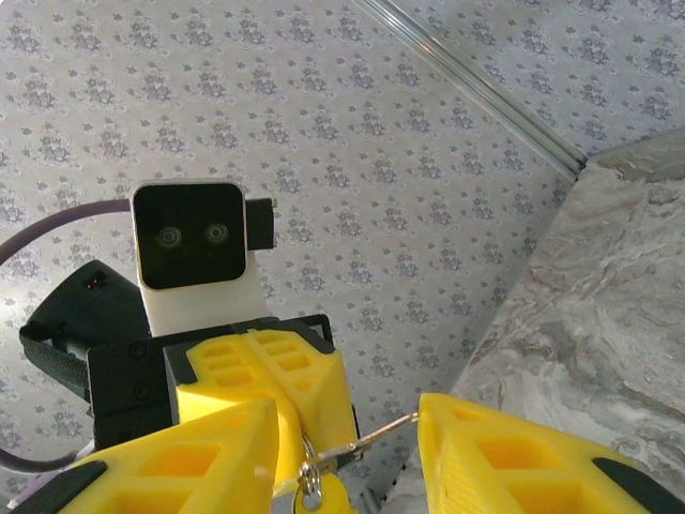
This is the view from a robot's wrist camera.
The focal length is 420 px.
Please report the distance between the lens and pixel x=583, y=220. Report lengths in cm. ~65.2 centimetres
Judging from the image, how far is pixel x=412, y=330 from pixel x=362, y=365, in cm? ~10.7 centimetres
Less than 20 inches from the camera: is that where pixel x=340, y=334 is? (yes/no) no
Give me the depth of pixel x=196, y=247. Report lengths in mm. ~152 millimetres
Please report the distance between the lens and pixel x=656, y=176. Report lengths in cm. ~56.8 centimetres
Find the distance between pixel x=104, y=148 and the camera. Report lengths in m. ~0.644 metres
